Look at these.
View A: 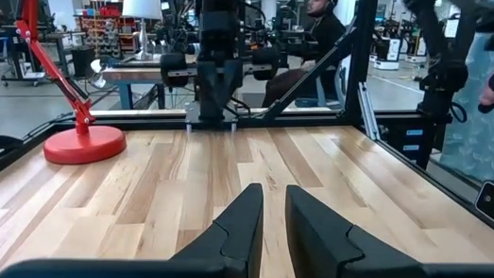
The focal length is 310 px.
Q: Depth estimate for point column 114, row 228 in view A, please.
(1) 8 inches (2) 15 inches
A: 2
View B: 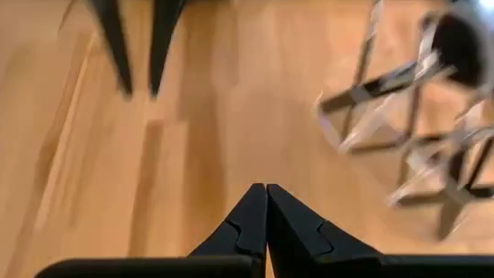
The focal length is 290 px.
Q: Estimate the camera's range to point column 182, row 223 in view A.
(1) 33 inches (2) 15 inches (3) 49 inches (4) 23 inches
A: 2
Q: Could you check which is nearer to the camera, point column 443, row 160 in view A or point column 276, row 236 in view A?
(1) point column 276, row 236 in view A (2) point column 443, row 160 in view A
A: 1
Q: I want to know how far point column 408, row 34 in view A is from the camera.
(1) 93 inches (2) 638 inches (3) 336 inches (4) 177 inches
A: 4
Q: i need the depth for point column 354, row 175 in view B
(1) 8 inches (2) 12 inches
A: 2
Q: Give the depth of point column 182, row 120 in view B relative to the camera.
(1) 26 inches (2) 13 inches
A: 2
